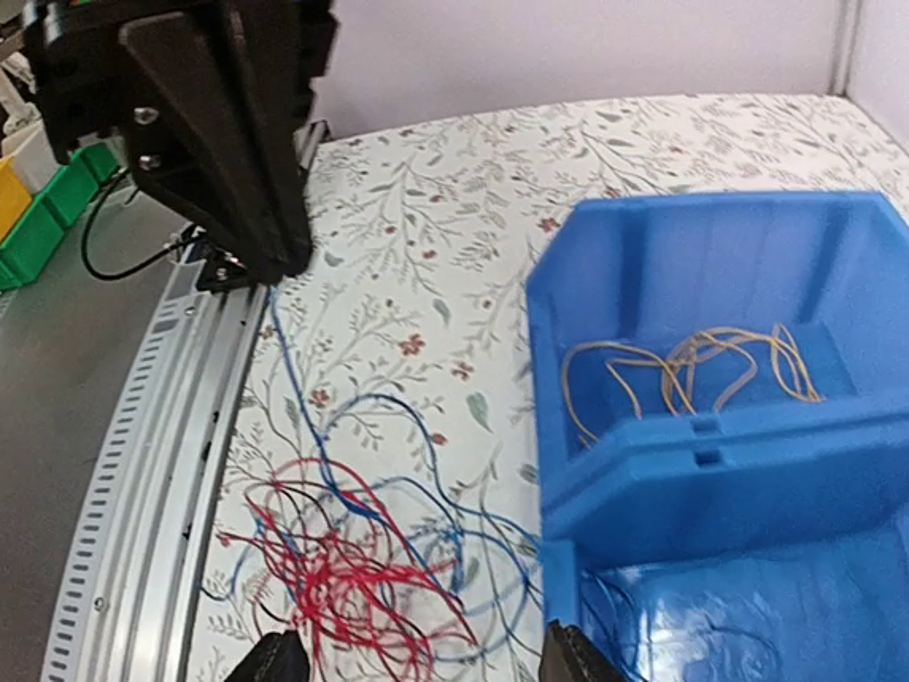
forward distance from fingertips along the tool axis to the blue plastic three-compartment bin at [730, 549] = 0.118 m.
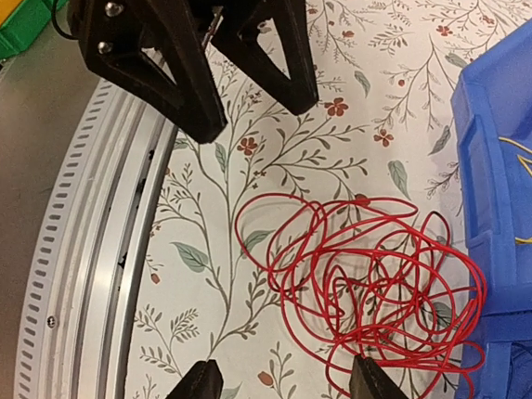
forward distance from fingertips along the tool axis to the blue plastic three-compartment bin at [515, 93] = 0.115 m.
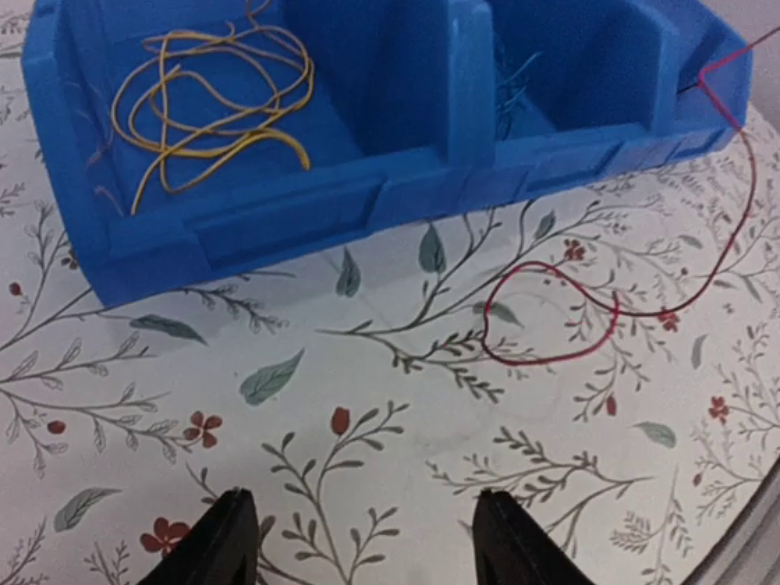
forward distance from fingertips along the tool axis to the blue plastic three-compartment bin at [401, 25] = 0.143 m.
